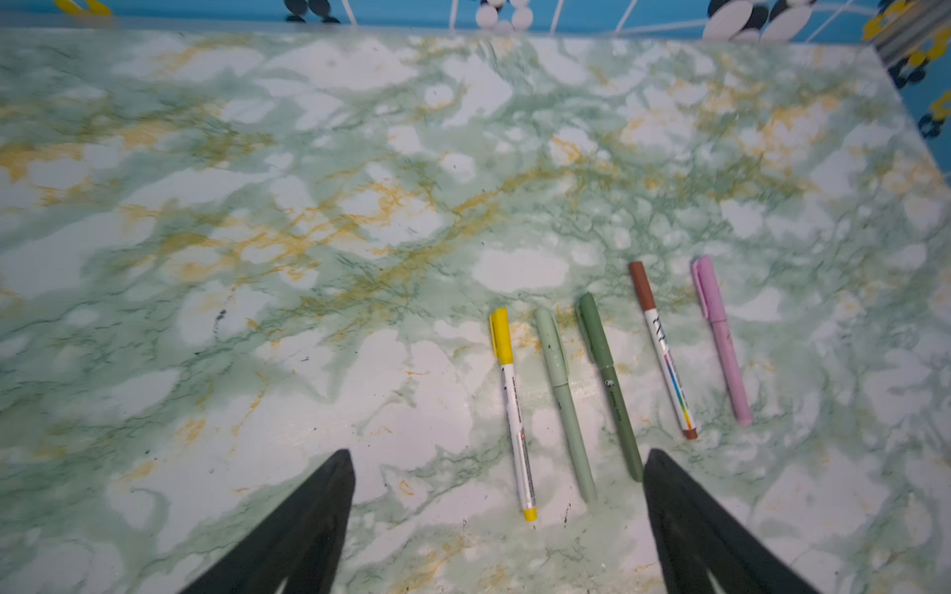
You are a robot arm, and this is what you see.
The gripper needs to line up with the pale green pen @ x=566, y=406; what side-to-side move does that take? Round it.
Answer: 6 cm to the right.
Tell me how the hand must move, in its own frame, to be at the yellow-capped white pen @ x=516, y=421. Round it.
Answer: 2 cm to the right; 11 cm down; 11 cm forward.
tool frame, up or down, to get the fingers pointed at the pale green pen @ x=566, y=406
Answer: Down.
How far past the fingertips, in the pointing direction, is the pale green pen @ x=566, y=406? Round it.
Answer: 12 cm.
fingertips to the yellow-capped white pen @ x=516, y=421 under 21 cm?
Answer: Yep.
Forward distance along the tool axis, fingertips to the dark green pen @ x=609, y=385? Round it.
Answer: 14 cm.
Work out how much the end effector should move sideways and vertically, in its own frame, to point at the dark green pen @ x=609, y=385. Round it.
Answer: 9 cm to the right; 10 cm down.
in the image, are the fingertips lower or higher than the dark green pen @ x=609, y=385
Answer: Lower.
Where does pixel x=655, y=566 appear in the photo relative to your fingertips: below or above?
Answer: Below.
